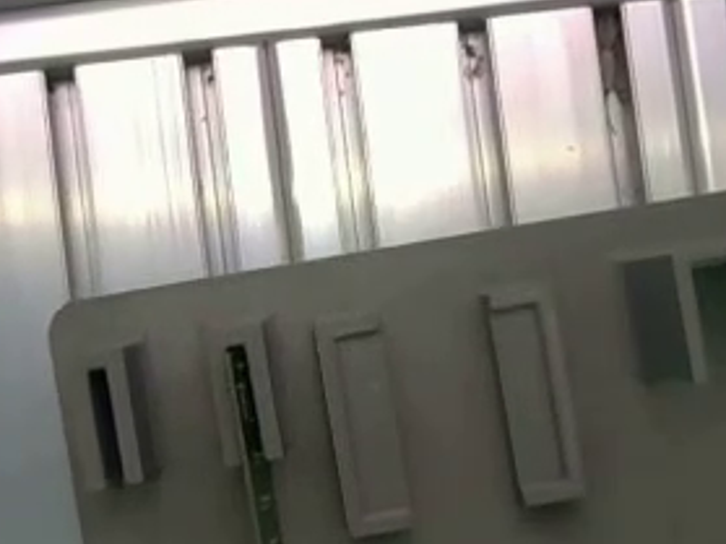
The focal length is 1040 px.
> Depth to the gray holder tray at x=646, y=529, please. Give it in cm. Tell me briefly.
It's 28.8 centimeters away.
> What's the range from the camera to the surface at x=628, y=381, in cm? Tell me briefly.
Its depth is about 29.0 centimeters.
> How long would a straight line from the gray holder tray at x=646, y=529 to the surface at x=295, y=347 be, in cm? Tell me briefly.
They're about 11.0 centimeters apart.
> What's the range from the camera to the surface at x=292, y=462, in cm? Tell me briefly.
Maybe 28.2 centimeters.
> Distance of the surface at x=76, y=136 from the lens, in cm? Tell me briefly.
Maybe 29.6 centimeters.
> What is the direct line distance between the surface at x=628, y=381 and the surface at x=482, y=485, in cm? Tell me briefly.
roughly 5.0 centimeters
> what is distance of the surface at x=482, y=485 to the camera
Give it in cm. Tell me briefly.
The depth is 28.5 centimeters.
